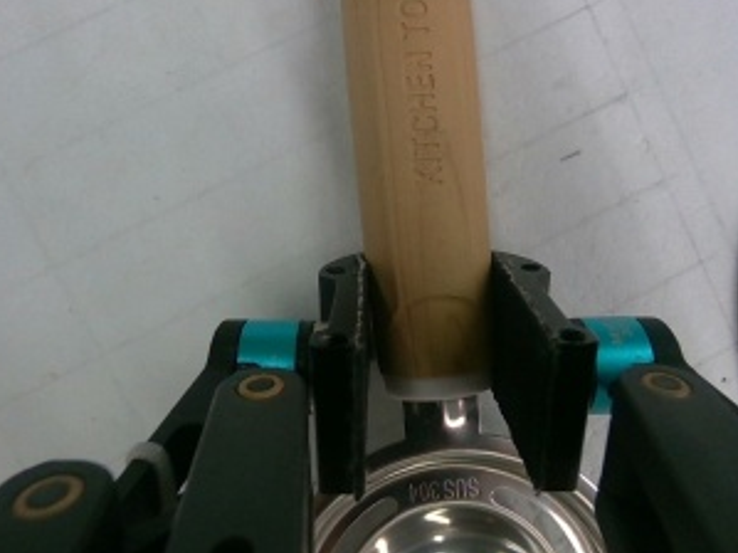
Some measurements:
Please determine how far apart the light wooden handle located at <418, 141> and the point at <25, 428> are.
[A] 9.4 cm
[B] 4.8 cm
[C] 1.2 cm
[D] 2.4 cm

A

How far back from the lens is the light wooden handle located at <418, 141>?
[A] 8.4 cm
[B] 4.9 cm

A

Given the point at <534, 509> and the point at <218, 314>, return the one farther from the camera.
[A] the point at <534, 509>
[B] the point at <218, 314>

B

Which one is deeper in the image, the point at <403, 169> or the point at <25, 428>?
[A] the point at <403, 169>
[B] the point at <25, 428>

B

How far away does the point at <193, 302> sit from the point where this was shot?
[A] 19.4 cm
[B] 5.9 cm
[C] 10.7 cm

C

